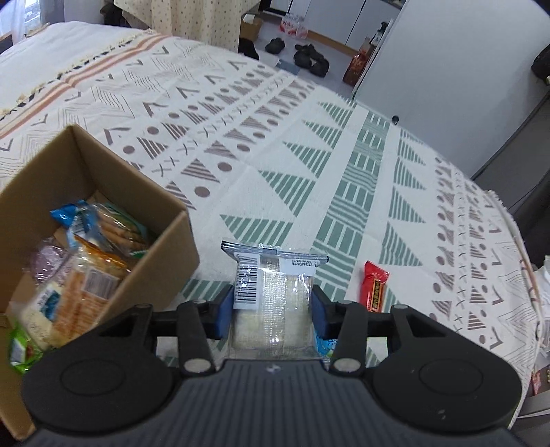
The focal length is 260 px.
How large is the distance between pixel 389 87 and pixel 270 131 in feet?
3.998

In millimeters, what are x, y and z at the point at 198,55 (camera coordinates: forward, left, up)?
(453, 163, 384)

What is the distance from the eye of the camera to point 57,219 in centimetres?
17.6

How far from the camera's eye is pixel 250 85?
42.8cm

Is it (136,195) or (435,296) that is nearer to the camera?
(136,195)

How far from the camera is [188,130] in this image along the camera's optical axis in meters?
0.316

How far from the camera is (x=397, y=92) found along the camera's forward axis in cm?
115.2

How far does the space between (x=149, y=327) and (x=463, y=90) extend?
1.542m

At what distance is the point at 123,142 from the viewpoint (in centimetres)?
27.6

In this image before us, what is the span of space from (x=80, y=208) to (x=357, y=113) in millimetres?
484

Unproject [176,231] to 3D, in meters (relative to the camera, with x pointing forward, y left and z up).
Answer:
(0.136, 0.053, -0.001)

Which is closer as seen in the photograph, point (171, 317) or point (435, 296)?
point (171, 317)

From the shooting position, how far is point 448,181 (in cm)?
42.0

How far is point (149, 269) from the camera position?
12.6 centimetres

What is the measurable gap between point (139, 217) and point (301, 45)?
223.5 cm

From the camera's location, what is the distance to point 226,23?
623 millimetres

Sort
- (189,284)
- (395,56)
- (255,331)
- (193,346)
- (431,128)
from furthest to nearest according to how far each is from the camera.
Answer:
1. (431,128)
2. (395,56)
3. (189,284)
4. (255,331)
5. (193,346)

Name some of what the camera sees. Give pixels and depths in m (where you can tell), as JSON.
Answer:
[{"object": "open cardboard box", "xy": [150, 252], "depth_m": 0.122}, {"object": "red candy bar", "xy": [375, 285], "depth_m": 0.242}, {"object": "small blue wrapper", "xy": [325, 344]}, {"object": "patterned tablecloth", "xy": [309, 165], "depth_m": 0.338}, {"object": "clear cracker packet", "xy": [273, 292]}]
